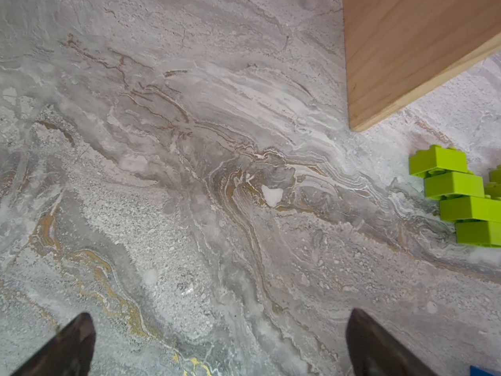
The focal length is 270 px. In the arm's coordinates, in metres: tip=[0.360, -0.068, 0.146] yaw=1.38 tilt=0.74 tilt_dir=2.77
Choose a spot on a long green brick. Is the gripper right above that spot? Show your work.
Long green brick: pixel (460, 209)
Going straight down, the gripper lands at: (196, 279)
Gap right in the image ≈ 0.247 m
Gap up in the image ≈ 0.056 m
Image right, in the arm's axes = (cos(yaw), sin(yaw)) = (cos(1.38), sin(1.38)) = (0.190, 0.982)
Image up, in the arm's axes = (-sin(yaw), cos(yaw)) = (-0.982, 0.190)
Move = gap right · image right + gap up · image up = 0.247 · (0.190, 0.982) + 0.056 · (-0.982, 0.190) = (-0.008, 0.253) m
Target = tip + move = (0.360, -0.068) + (-0.008, 0.253) = (0.352, 0.185) m
Distance to move = √((-0.008)² + 0.253²) = 0.253 m
Lined up (within 0.02 m)? 0.253 ≥ 0.02, so no
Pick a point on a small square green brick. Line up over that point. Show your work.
Small square green brick: pixel (439, 159)
Going straight down, the gripper lands at: (196, 279)
Gap right in the image ≈ 0.223 m
Gap up in the image ≈ 0.097 m
Image right, in the arm's axes = (cos(yaw), sin(yaw)) = (cos(1.38), sin(1.38)) = (0.190, 0.982)
Image up, in the arm's axes = (-sin(yaw), cos(yaw)) = (-0.982, 0.190)
Move = gap right · image right + gap up · image up = 0.223 · (0.190, 0.982) + 0.097 · (-0.982, 0.190) = (-0.053, 0.237) m
Target = tip + move = (0.360, -0.068) + (-0.053, 0.237) = (0.307, 0.169) m
Distance to move = √((-0.053)² + 0.237²) = 0.243 m
Lined up before moving (within 0.02 m)? 0.243 ≥ 0.02, so no
